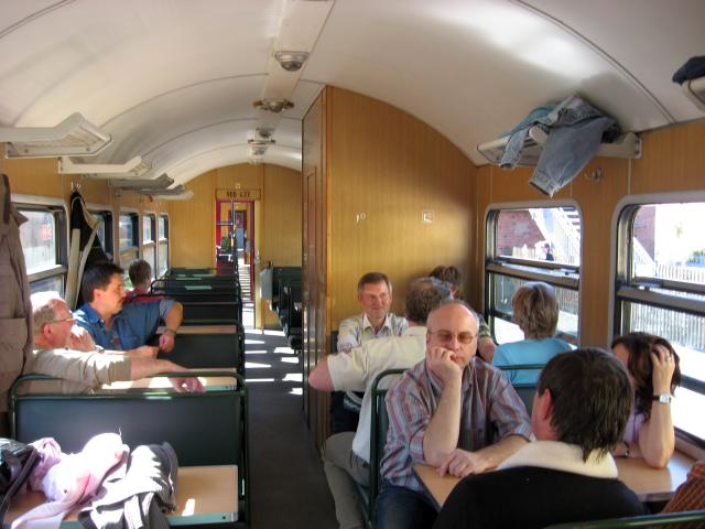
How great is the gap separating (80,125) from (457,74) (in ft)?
7.58

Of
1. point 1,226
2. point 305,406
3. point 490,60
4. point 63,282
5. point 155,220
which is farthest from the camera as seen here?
point 155,220

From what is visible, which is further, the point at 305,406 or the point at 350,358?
the point at 305,406

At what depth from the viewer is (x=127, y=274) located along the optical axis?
787cm

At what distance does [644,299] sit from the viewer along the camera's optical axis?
3.38 meters

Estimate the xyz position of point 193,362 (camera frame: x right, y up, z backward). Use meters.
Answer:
(-1.21, -0.74, -4.95)

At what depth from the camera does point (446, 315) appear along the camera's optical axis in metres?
2.73

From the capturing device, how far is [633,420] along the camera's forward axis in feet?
9.19

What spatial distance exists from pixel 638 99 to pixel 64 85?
316 centimetres

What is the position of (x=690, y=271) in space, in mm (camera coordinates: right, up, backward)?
(1638, -35, -3158)

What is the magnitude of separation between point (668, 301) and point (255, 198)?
10.6 metres

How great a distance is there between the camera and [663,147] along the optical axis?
3219 mm

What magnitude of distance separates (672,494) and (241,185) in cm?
1143

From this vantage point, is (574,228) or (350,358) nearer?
(350,358)

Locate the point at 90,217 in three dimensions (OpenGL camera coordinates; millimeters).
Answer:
(-2179, 390, -5422)

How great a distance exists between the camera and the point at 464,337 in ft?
8.87

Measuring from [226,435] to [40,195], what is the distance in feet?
7.70

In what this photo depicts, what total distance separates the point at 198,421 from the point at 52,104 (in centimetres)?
219

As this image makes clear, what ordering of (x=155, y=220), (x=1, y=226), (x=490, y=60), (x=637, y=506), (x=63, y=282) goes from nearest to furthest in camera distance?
(x=637, y=506) < (x=1, y=226) < (x=490, y=60) < (x=63, y=282) < (x=155, y=220)

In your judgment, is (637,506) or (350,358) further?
(350,358)

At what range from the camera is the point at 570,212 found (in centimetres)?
419

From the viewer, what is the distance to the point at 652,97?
309 centimetres

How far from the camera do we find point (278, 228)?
13.0m
